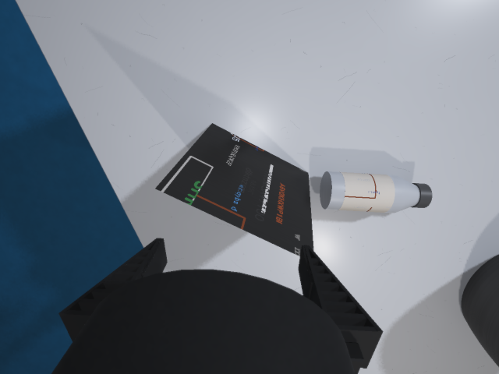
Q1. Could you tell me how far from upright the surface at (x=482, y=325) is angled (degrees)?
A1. 8

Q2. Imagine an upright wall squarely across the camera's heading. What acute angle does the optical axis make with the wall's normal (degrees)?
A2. 74

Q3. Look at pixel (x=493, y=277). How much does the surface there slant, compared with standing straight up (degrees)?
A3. 13

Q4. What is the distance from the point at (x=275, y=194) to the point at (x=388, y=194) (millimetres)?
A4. 134

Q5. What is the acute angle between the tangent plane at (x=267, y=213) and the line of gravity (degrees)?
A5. 19

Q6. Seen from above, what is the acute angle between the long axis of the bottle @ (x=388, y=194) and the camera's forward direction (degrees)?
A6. 89

